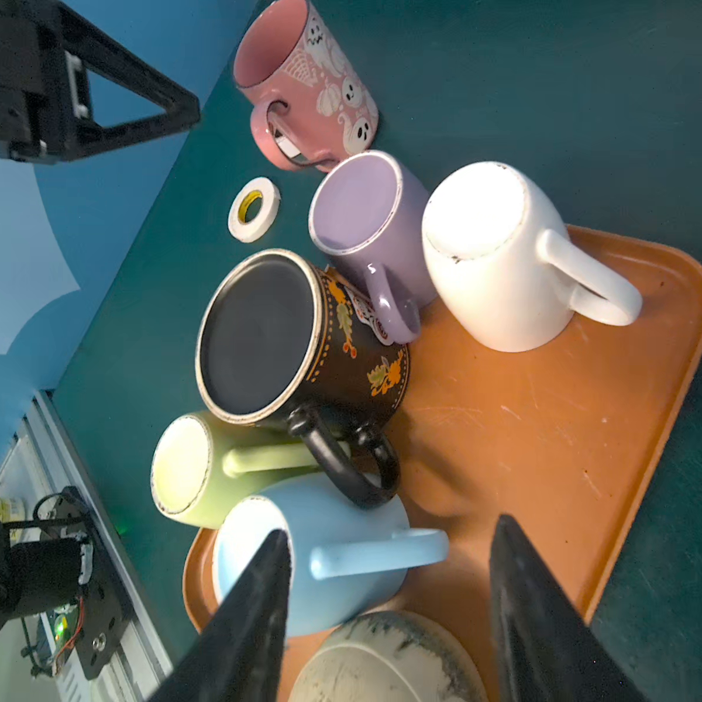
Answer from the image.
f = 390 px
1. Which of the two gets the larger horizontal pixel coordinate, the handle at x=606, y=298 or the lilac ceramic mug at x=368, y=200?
the handle
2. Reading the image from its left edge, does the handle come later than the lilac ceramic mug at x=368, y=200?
yes
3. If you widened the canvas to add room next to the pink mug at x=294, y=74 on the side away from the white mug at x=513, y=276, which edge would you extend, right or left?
left
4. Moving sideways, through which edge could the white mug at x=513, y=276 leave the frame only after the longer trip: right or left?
left
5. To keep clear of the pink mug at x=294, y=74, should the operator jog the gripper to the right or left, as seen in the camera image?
right
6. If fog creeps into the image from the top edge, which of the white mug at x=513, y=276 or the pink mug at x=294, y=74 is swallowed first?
the pink mug
